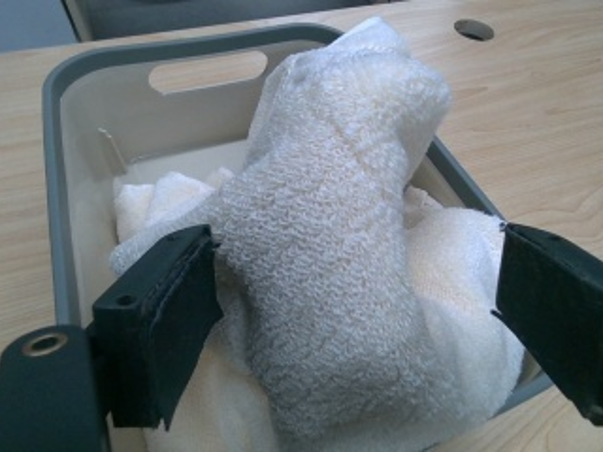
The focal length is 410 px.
Q: How do the surface at x=441, y=217 and the upright towel at x=330, y=217 compare, which is closer to the camera?
(a) the surface at x=441, y=217
(b) the upright towel at x=330, y=217
A: (b) the upright towel at x=330, y=217
Q: How do the surface at x=140, y=29 and the surface at x=507, y=57 compare, which is closer to the camera?
(a) the surface at x=507, y=57
(b) the surface at x=140, y=29
A: (a) the surface at x=507, y=57
Q: How do the surface at x=325, y=161 and the surface at x=155, y=21 compare, which is closer to the camera?
(a) the surface at x=155, y=21
(b) the surface at x=325, y=161
A: (b) the surface at x=325, y=161
Q: What depth would a depth sensor at the camera report for the surface at x=357, y=387?
(a) 368 mm
(b) 185 mm
(c) 47 mm
(d) 93 mm
A: (d) 93 mm
Q: What is the depth value of the surface at x=309, y=226?
(a) 385 mm
(b) 90 mm
(c) 186 mm
A: (b) 90 mm
Q: What is the distance between the surface at x=507, y=57 and the upright towel at x=330, y=217, measured point to point?
(a) 154 mm
(b) 465 mm
(c) 807 mm
(d) 268 mm
A: (b) 465 mm
